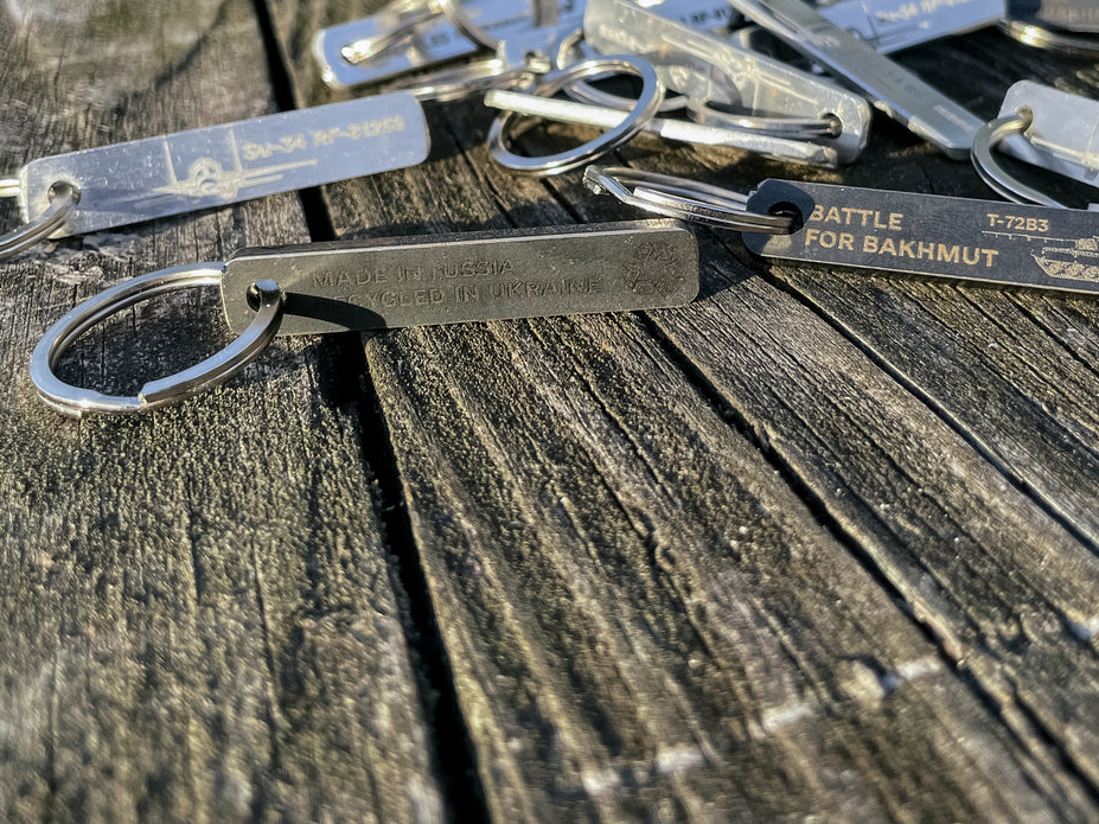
Question: Which is larger when measured along its greatest length, the key ring near (172,381) or the keychain near (390,293)?
(A) the keychain
(B) the key ring
Answer: A

